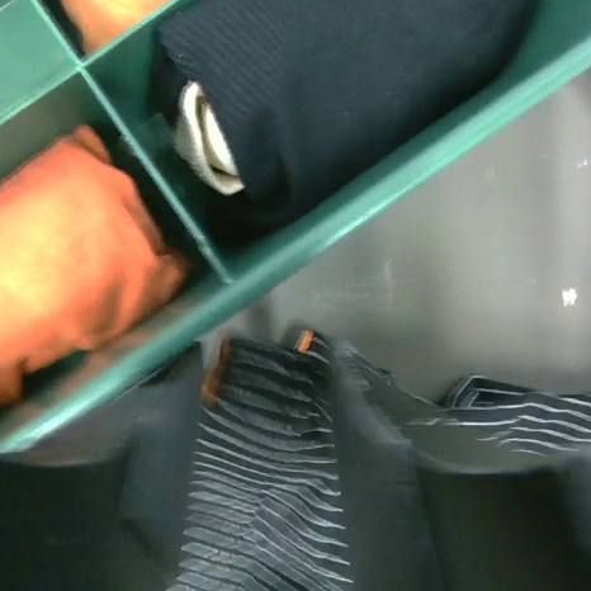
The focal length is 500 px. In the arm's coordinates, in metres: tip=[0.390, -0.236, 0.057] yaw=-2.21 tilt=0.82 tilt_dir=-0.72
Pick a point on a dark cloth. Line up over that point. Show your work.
Dark cloth: at (266, 464)
Spot straight below the gripper: (255, 333)
Error right in the image ≈ 0.002 m
Error up in the image ≈ -0.043 m
Image right, in the arm's axes = (cos(yaw), sin(yaw)) = (cos(-2.21), sin(-2.21)) = (-0.597, -0.803)
Image up, in the arm's axes = (-sin(yaw), cos(yaw)) = (0.803, -0.597)
Move = error right · image right + error up · image up = 0.002 · (-0.597, -0.803) + (-0.043) · (0.803, -0.597) = (-0.036, 0.024) m
Target = tip + move = (0.390, -0.236) + (-0.036, 0.024) = (0.354, -0.212) m
Distance to move = √((-0.036)² + 0.024²) = 0.043 m
Lined up before moving (within 0.02 m)? 0.043 ≥ 0.02, so no
